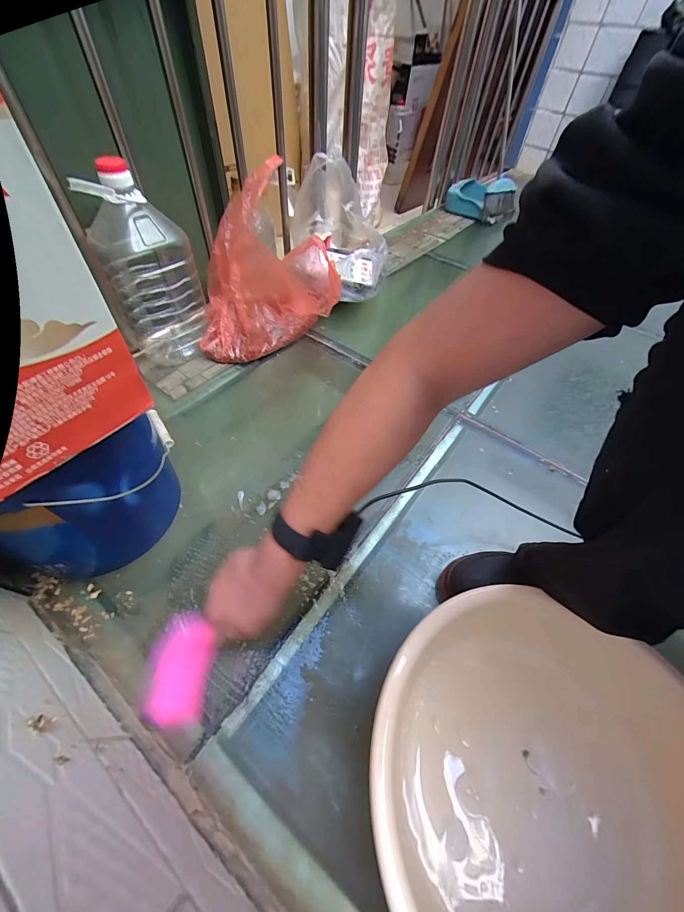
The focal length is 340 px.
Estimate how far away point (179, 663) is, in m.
0.38
